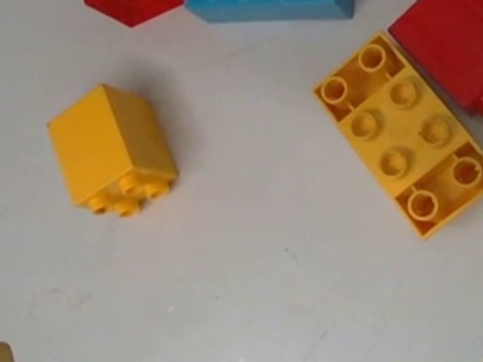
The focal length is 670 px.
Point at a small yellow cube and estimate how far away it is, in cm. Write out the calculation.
Location: (115, 149)
Endpoints: (92, 91), (134, 212)
Apparent span = sqrt((134 - 92)**2 + (212 - 91)**2) = 128 px
Physical span ~ 5.1 cm
Distance from the camera = focal length * physical span / apparent span = 670 * 5.1 / 128 = 26.7 cm
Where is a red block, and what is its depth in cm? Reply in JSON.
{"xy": [471, 36], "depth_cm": 21.2}
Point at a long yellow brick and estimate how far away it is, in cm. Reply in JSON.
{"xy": [410, 135], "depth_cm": 21.2}
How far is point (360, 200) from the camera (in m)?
0.236
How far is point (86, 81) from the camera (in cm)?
30.7
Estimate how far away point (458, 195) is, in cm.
20.4
